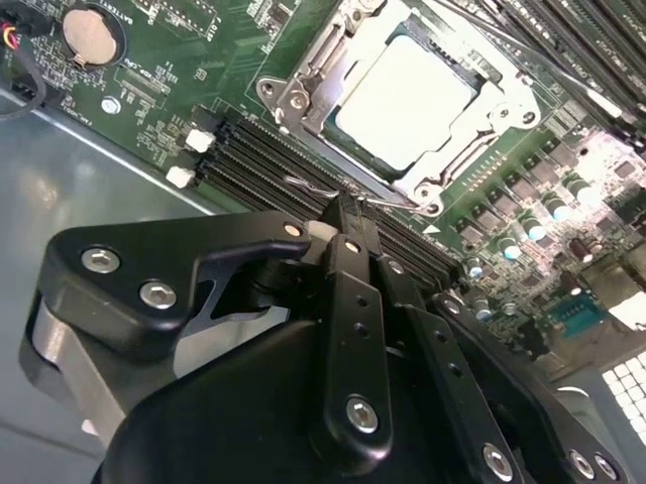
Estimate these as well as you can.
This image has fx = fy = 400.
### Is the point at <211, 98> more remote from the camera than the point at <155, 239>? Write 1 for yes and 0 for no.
1

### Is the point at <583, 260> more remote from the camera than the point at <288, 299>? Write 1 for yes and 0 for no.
1

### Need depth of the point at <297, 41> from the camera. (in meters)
0.154 m.

